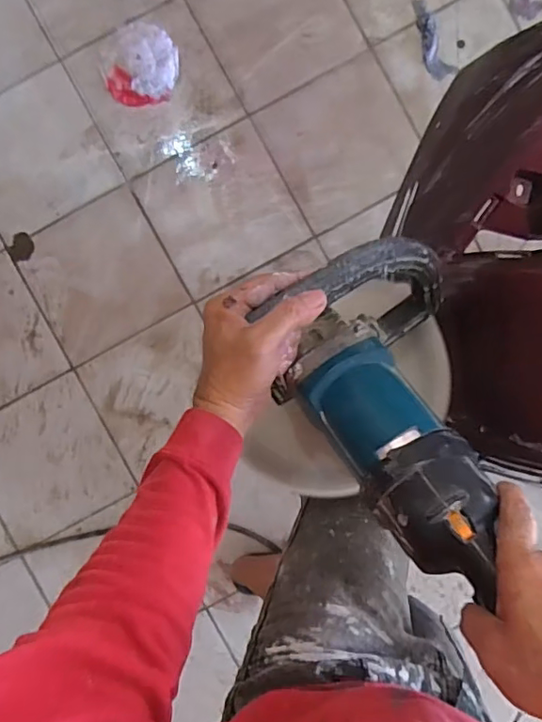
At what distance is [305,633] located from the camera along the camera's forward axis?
478 millimetres

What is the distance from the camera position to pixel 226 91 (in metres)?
1.23

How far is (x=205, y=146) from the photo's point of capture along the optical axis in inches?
48.28

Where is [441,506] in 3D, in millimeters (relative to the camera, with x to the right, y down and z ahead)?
(116, 99, 377)

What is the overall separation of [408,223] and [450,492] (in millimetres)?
368

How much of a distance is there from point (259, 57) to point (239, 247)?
16.18 inches

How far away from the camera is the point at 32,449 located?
1222 millimetres

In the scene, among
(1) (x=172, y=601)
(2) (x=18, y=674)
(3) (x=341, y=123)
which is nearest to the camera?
(2) (x=18, y=674)

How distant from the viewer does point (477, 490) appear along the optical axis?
15.08 inches

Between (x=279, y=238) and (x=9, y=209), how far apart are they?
589mm

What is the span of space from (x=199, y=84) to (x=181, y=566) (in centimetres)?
112.0

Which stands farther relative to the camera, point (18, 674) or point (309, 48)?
point (309, 48)

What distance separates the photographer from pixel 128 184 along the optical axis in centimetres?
123.2

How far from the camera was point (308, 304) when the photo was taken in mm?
425

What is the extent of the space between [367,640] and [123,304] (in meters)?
0.91

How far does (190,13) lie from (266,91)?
0.753ft

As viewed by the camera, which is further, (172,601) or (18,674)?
(172,601)

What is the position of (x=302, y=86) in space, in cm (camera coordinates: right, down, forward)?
(6.9, -59.1, 122.6)

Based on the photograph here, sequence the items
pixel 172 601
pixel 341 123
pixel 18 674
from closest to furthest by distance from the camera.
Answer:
1. pixel 18 674
2. pixel 172 601
3. pixel 341 123

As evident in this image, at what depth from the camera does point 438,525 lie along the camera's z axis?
377mm

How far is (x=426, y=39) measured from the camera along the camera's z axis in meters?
1.21

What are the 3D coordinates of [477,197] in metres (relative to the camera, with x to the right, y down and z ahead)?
(0.208, -0.164, 0.566)

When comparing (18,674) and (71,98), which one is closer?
(18,674)
